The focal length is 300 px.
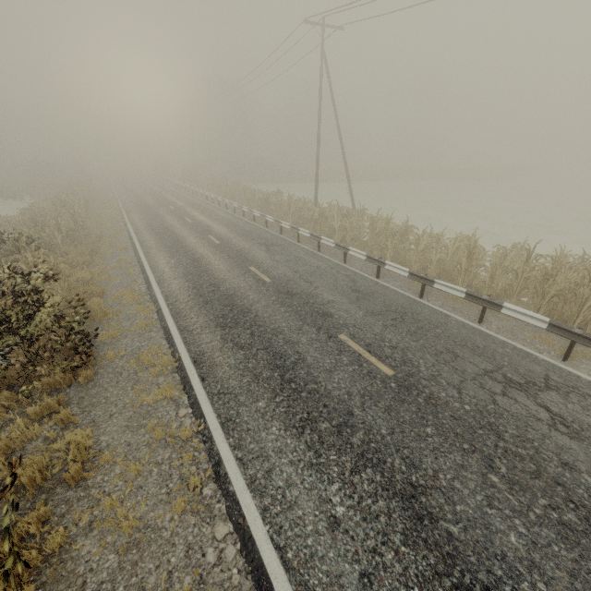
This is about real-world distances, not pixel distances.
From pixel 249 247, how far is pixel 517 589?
44.2 ft

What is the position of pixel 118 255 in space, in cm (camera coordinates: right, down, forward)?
(-874, -199, 1461)

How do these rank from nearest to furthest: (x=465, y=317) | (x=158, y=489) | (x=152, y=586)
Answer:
(x=152, y=586) < (x=158, y=489) < (x=465, y=317)

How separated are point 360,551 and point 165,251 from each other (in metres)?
13.9

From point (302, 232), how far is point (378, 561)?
13.3m

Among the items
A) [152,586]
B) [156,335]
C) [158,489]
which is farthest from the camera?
[156,335]

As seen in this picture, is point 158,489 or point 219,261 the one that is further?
point 219,261

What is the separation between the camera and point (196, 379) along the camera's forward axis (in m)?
6.40

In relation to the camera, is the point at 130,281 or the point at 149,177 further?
the point at 149,177

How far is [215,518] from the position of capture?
4117 millimetres

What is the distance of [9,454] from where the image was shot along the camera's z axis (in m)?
5.07

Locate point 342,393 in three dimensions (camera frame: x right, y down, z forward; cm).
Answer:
(92, 195, 585)

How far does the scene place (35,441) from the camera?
5.26m

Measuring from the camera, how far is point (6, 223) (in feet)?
54.1

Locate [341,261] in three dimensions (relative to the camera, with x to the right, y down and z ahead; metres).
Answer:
(2.07, -1.53, 13.38)

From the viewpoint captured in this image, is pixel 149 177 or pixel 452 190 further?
pixel 149 177

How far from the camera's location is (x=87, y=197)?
29844 millimetres

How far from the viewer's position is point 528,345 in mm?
7586
